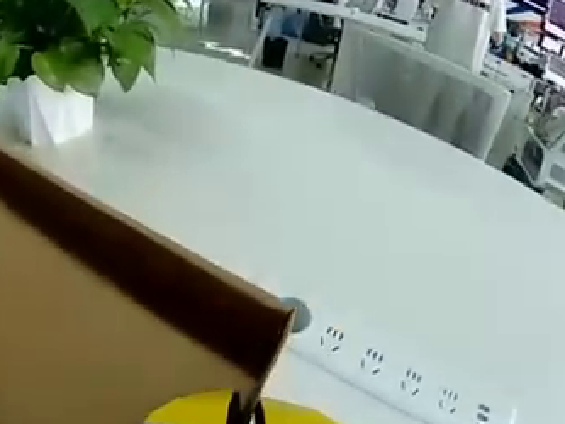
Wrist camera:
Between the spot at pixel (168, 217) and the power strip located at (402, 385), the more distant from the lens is the spot at pixel (168, 217).
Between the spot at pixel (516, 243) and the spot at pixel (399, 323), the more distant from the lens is the spot at pixel (516, 243).
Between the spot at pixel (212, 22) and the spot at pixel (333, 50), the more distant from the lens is the spot at pixel (212, 22).
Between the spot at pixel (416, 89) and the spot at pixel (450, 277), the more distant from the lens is the spot at pixel (416, 89).
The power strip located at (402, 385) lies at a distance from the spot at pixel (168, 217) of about 29.7 cm.
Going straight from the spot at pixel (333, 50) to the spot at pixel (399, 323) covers 422.7 cm.
